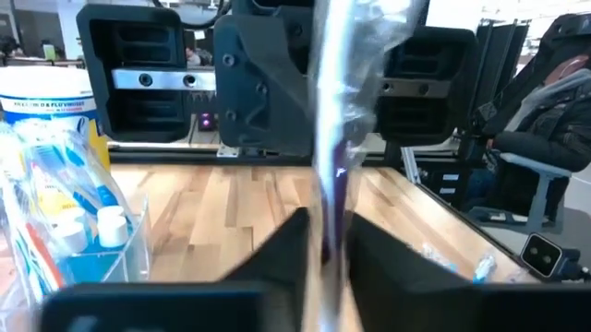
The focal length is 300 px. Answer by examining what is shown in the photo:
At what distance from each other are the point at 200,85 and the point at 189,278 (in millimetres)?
289

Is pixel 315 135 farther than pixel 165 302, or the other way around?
pixel 315 135

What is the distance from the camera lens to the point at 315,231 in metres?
0.089

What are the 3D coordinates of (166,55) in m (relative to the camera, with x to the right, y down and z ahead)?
(-0.060, -0.052, 0.136)

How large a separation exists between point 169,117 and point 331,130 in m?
0.103

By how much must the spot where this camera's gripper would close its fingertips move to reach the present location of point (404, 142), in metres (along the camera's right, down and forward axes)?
(0.047, -0.033, 0.053)

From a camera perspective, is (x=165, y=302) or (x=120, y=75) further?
(x=120, y=75)

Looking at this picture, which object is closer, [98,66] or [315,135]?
[315,135]

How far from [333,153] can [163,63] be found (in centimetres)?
10.0

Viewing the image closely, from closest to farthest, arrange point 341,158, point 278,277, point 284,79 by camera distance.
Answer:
point 278,277, point 341,158, point 284,79

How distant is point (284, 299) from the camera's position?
0.045 m

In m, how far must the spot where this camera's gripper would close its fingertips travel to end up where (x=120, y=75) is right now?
0.113

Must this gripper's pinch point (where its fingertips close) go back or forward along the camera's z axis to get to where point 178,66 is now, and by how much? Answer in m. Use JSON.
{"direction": "forward", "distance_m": 0.027}

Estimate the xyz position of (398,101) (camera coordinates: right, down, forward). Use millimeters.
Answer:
(53, -35, 157)

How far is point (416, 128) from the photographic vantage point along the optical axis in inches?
6.36

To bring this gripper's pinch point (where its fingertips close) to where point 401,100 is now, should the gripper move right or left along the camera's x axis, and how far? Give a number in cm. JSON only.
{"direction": "right", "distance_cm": 4.4}

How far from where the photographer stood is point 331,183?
0.084 m

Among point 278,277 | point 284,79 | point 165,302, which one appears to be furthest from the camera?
point 284,79

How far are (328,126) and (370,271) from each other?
0.039m

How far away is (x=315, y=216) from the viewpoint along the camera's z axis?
0.090m

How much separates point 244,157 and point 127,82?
0.612 m

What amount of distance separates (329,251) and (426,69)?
0.375ft

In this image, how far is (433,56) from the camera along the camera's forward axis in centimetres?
15.0

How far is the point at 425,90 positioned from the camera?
6.00 inches

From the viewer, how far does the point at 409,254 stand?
7.1 centimetres

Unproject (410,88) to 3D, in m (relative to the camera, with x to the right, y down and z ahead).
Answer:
(0.057, -0.041, 0.152)

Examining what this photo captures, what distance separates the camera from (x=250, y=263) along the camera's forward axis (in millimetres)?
67
